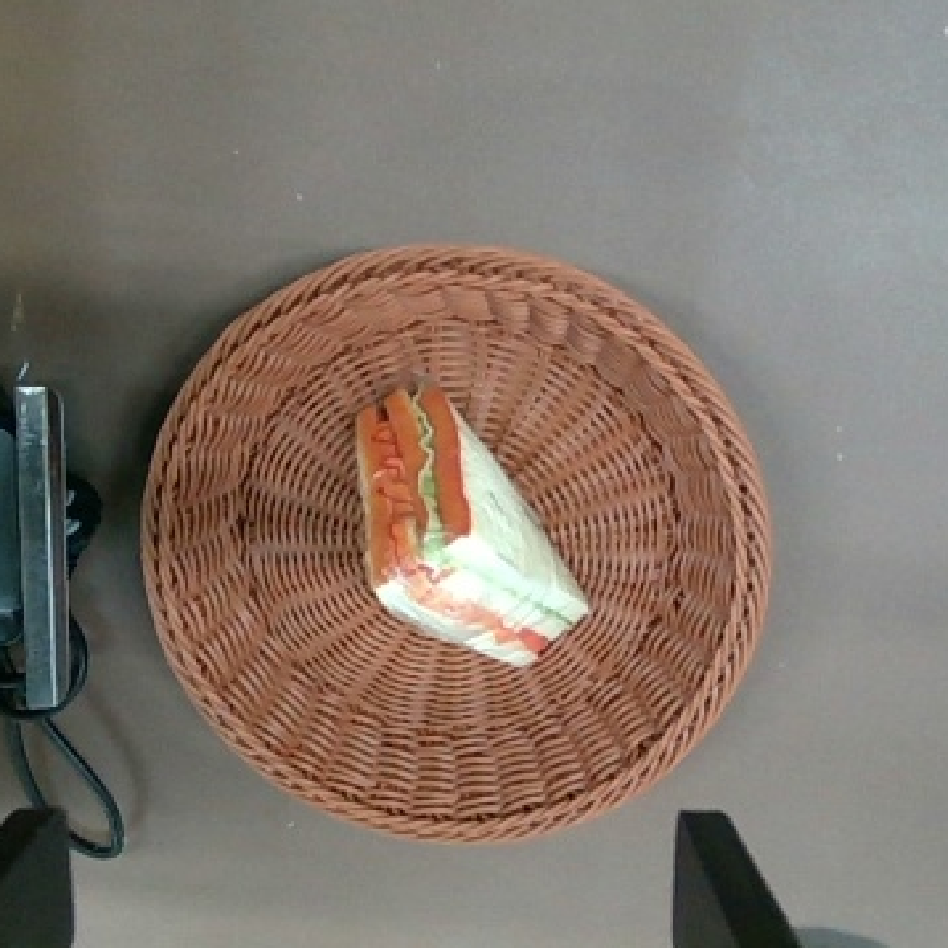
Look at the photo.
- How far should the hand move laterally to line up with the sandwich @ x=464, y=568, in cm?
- 1.6 cm to the right
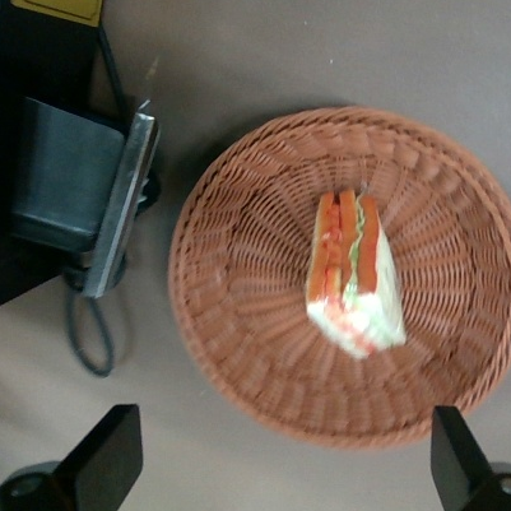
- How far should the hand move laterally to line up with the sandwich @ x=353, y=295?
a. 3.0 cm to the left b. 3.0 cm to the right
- b.
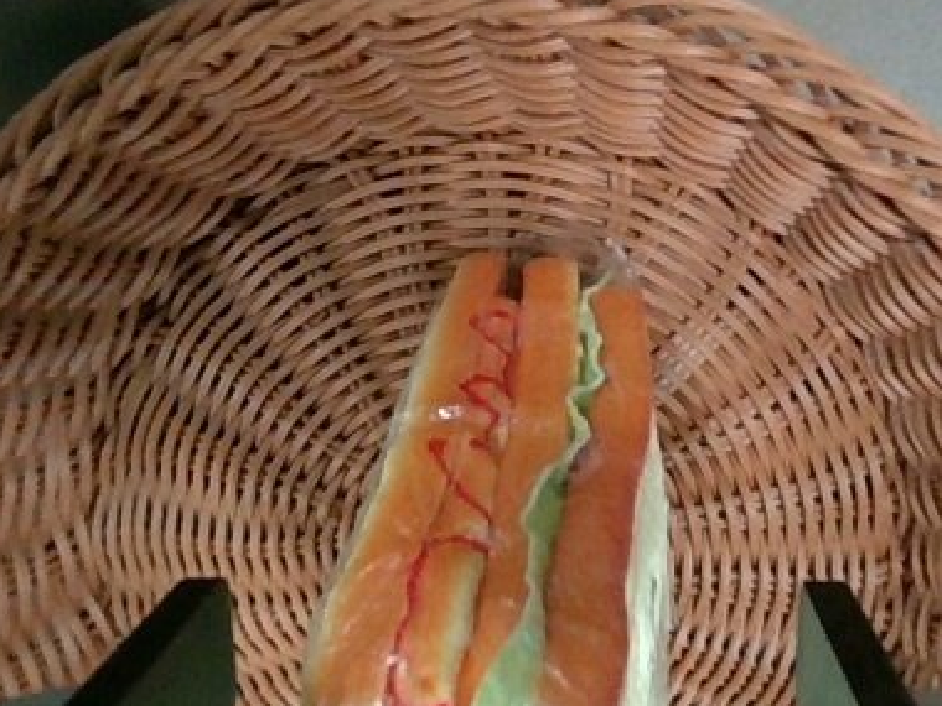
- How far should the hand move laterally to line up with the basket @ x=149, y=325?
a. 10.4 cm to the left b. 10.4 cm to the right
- a.
